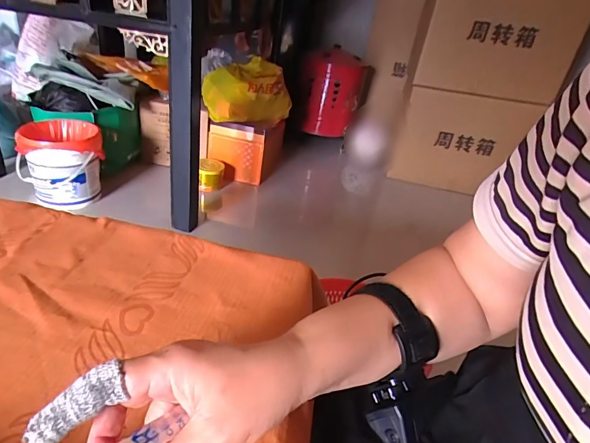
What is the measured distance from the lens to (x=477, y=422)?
0.896 ft

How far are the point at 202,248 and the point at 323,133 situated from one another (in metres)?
2.018

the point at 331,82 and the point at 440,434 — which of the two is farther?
the point at 331,82

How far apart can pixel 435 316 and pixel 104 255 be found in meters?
0.323

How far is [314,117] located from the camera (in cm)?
228.9

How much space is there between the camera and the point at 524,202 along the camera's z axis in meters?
0.249

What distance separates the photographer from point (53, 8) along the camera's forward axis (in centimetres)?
100.5

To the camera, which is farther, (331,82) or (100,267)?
(331,82)

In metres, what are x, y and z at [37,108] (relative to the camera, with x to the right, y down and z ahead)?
(-0.958, -0.420, 1.352)

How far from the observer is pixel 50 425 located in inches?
7.32

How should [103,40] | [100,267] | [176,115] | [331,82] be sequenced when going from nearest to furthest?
[100,267] → [176,115] → [103,40] → [331,82]

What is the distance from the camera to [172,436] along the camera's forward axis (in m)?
0.201

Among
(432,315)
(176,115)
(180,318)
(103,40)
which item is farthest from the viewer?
(103,40)

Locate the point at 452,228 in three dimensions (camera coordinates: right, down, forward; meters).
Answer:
(0.941, 0.040, 2.408)

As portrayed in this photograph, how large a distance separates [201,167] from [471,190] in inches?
52.06

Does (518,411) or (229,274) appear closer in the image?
(518,411)

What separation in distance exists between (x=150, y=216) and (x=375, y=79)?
63.11 inches

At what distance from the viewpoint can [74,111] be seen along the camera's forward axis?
137.7 centimetres

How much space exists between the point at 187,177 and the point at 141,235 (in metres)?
0.896

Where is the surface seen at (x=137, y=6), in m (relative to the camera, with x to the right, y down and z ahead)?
(-0.416, -0.566, 0.979)

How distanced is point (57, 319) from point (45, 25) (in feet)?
5.616

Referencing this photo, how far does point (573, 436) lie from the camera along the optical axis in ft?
0.518

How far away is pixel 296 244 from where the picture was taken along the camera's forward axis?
2096mm
